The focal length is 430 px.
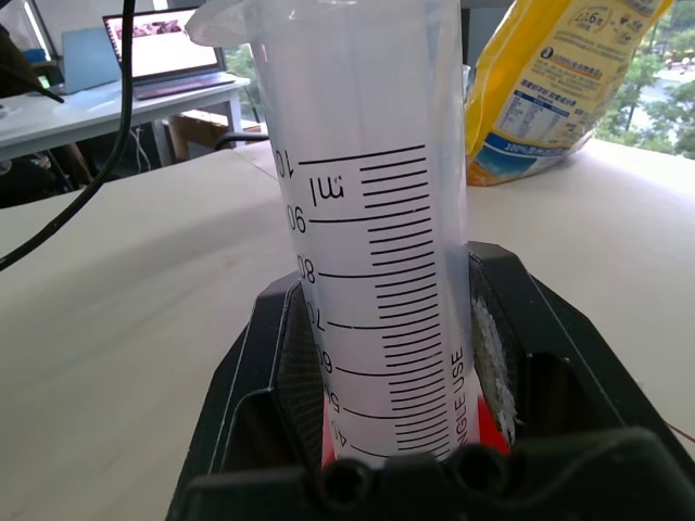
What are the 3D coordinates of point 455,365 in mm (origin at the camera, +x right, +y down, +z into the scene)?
(22, 20, 82)

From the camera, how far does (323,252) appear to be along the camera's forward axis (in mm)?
73

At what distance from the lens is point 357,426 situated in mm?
85

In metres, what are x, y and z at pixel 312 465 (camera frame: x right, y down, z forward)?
(-0.005, 0.032, 0.067)

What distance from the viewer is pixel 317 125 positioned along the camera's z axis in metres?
0.066

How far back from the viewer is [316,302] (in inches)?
3.08

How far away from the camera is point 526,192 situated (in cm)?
39.6

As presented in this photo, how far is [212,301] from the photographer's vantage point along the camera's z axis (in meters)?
0.281

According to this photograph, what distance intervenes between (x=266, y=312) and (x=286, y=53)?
0.042 m

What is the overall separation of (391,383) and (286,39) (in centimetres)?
6.0

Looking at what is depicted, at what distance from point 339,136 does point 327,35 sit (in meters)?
0.014

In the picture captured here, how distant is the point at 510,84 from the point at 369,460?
0.376m

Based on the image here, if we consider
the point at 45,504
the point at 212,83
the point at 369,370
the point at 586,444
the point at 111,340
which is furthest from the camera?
the point at 212,83

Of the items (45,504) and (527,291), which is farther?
(45,504)

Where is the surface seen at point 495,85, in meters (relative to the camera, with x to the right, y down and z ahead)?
(0.135, -0.155, 0.377)

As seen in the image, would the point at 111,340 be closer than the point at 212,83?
Yes

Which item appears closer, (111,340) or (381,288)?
(381,288)

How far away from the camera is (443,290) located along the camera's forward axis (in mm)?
75

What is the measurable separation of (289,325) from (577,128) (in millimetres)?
425

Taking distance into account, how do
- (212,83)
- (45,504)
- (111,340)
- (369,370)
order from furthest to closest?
(212,83), (111,340), (45,504), (369,370)

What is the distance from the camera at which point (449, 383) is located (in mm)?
82

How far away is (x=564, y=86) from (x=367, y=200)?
0.386 metres

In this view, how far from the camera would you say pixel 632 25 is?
0.350 metres
